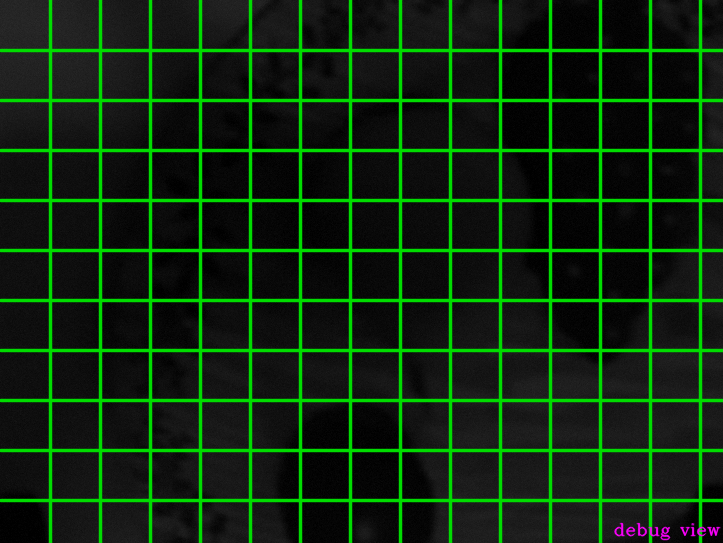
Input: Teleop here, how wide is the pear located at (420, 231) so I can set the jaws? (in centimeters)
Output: 6.2 cm
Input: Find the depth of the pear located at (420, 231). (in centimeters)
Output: 28.8 cm
